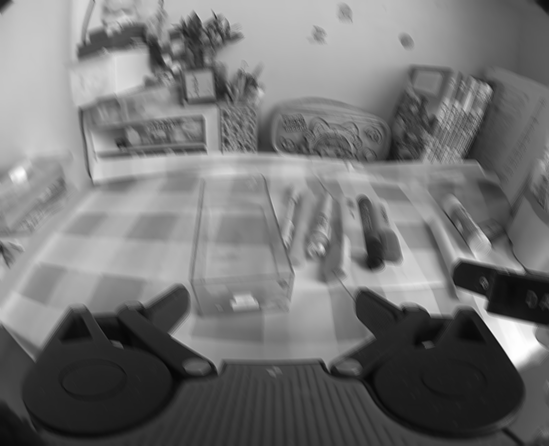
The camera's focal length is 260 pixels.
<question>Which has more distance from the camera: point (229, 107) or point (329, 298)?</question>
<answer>point (229, 107)</answer>
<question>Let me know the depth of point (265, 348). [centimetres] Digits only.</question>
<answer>17.2</answer>
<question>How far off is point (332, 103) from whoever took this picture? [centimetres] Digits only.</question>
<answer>40.8</answer>
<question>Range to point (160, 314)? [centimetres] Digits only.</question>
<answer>10.1</answer>
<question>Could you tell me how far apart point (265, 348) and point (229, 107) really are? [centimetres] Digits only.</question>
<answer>39.4</answer>
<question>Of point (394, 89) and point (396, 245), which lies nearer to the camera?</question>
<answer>point (396, 245)</answer>
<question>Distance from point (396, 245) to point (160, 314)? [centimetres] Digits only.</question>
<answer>23.5</answer>
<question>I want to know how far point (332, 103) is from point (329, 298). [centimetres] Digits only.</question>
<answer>34.9</answer>
